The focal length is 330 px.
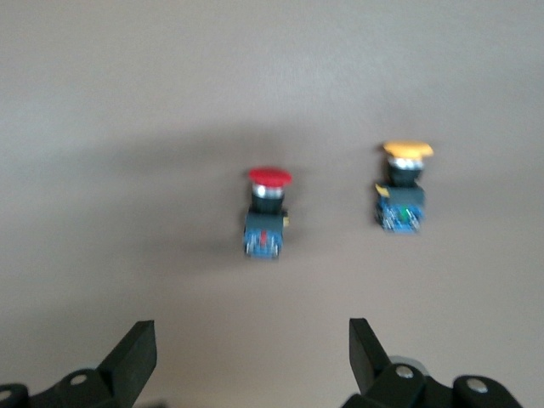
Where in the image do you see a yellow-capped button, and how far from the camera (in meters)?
[403,192], 0.278 meters

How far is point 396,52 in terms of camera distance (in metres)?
0.271

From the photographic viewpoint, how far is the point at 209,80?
0.909ft

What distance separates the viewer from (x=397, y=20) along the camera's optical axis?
0.868 feet

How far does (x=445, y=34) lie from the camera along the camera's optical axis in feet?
0.879

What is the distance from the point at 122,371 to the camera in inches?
4.61

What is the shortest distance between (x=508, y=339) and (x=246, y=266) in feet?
0.971

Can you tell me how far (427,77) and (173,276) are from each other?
0.977ft

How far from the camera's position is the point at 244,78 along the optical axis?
0.908 ft

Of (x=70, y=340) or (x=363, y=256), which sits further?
(x=70, y=340)

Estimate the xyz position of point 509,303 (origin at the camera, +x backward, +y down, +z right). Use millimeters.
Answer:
(-340, 103, 246)

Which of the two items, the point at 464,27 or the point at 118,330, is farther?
the point at 118,330

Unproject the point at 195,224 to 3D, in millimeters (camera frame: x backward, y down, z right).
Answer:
(-314, 19, -74)

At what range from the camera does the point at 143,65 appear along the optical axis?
0.897 feet

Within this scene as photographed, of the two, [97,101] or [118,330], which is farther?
[118,330]

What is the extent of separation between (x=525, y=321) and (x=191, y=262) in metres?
0.357

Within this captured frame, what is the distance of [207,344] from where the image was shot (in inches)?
13.89

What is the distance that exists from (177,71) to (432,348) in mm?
379
